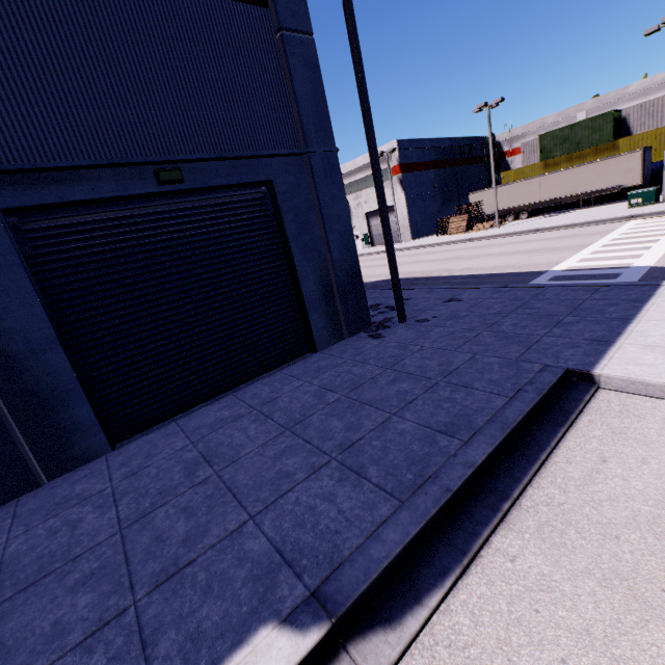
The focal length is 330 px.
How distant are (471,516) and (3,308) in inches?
286

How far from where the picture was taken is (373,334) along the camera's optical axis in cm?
932

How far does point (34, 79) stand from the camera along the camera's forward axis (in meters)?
5.26

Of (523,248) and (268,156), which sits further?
(523,248)

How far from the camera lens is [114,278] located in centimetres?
641

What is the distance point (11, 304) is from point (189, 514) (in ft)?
14.7

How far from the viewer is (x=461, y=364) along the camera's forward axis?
6.37 m

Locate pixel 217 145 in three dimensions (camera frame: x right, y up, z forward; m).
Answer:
(-2.43, 3.94, 7.03)

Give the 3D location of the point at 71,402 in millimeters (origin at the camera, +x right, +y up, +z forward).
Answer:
(-4639, -1245, 5902)

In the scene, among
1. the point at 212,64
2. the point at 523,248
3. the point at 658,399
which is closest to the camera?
the point at 658,399

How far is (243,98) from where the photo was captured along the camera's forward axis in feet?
23.9

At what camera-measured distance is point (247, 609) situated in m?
2.89

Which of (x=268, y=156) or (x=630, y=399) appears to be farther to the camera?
(x=268, y=156)

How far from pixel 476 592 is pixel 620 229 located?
70.7ft

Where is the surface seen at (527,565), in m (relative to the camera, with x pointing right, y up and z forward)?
(1.74, -2.08, 2.97)

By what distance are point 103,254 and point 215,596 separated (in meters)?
6.01

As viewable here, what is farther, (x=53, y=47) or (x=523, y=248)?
(x=523, y=248)

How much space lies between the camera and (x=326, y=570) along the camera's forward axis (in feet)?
10.0

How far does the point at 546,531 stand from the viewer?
3.22 metres

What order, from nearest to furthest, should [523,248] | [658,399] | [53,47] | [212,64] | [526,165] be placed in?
1. [658,399]
2. [53,47]
3. [212,64]
4. [523,248]
5. [526,165]

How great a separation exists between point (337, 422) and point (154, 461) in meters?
3.12

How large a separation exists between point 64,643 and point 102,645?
0.41 meters

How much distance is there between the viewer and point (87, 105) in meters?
5.68
